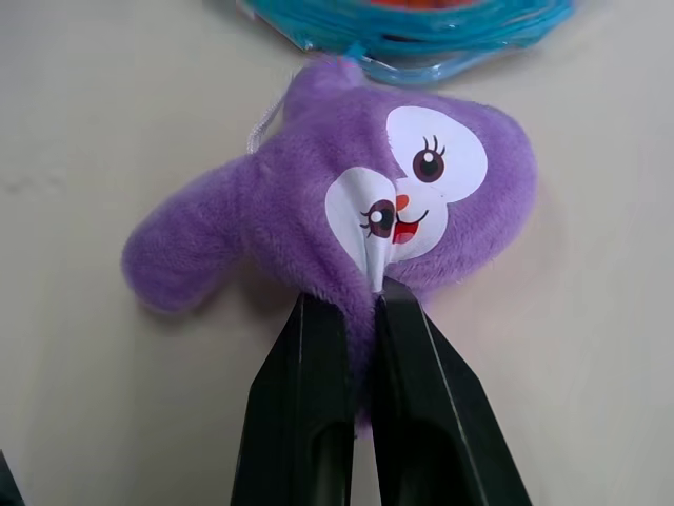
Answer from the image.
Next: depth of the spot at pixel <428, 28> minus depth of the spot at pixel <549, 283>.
~2.5 centimeters
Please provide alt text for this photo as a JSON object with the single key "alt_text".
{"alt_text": "A black two-jawed gripper pinches a purple plush toy with a smiling face above a pale surface, with a shiny blue item at the top edge."}
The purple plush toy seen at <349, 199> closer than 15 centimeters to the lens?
yep
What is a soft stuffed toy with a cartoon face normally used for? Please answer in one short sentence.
It is normally used for play, comfort or decoration.
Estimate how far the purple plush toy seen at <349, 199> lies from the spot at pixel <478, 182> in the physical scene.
~3.8 centimeters
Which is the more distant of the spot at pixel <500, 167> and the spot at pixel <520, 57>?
the spot at pixel <520, 57>
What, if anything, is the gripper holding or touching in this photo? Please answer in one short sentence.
The gripper is holding a purple plush toy between its two black jaws.
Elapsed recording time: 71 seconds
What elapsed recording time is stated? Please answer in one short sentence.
The stated elapsed recording time is 71 seconds.
